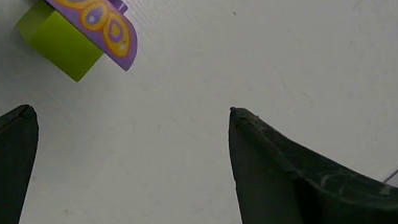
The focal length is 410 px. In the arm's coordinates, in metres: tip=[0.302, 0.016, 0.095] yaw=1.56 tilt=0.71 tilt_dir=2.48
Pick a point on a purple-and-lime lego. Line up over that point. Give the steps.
Purple-and-lime lego: at (78, 21)
Spot straight below the gripper: (84, 73)
Error right in the picture ≈ -0.001 m
Error up in the picture ≈ 0.025 m
Picture right, in the arm's axes = (cos(yaw), sin(yaw)) = (cos(1.56), sin(1.56)) = (0.011, 1.000)
Picture up, in the arm's axes = (-sin(yaw), cos(yaw)) = (-1.000, 0.011)
Move = error right × picture right + error up × picture up = -0.001 × (0.011, 1.000) + 0.025 × (-1.000, 0.011) = (-0.025, -0.001) m
Target = tip + move = (0.302, 0.016) + (-0.025, -0.001) = (0.277, 0.015) m
Length of the move = √((-0.025)² + (-0.001)²) = 0.025 m
Lined up before the move (within 0.02 m)? 0.025 ≥ 0.02, so no
